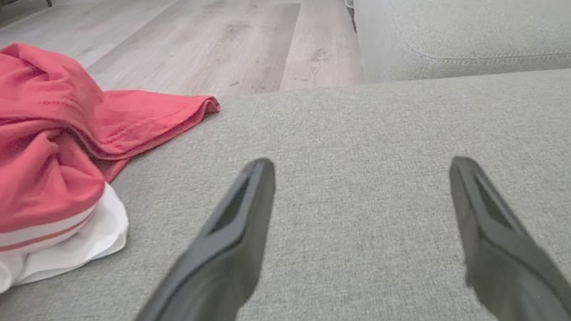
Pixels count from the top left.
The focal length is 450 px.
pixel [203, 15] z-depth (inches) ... 90
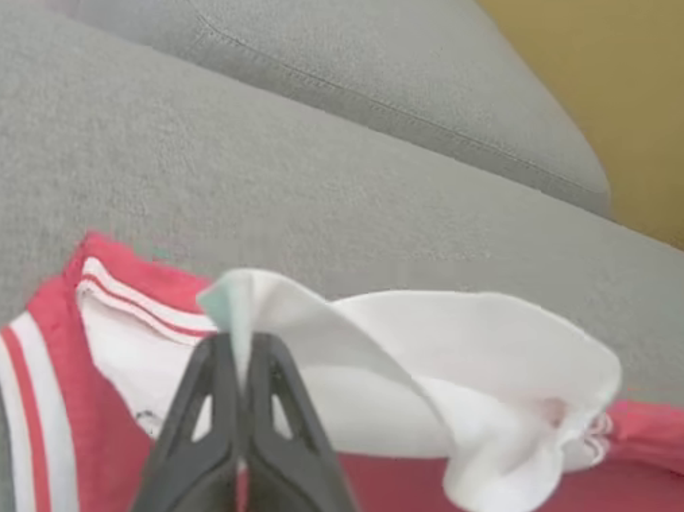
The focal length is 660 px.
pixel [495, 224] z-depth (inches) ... 16
